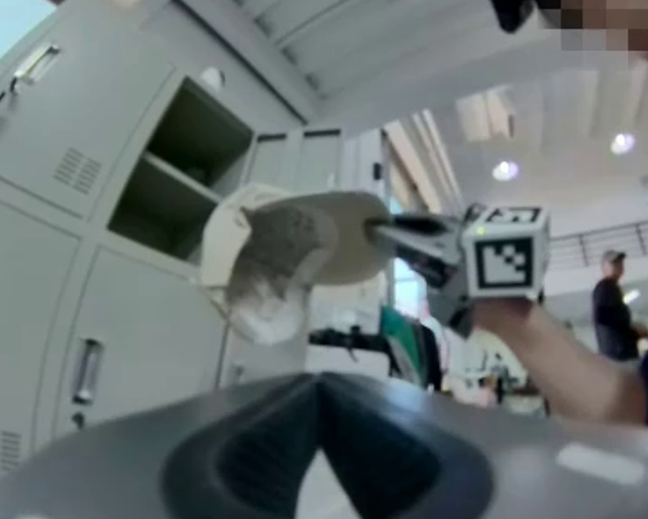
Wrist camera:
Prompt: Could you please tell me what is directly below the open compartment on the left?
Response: A closed locker door

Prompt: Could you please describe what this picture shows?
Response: A hand-held gripper with a black-and-white marker cube holds a pale cap in front of a row of grey lockers, with a person standing in the background.

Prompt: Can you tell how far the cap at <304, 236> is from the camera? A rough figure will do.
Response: Approx. 37 cm.

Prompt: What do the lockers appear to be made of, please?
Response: Painted metal

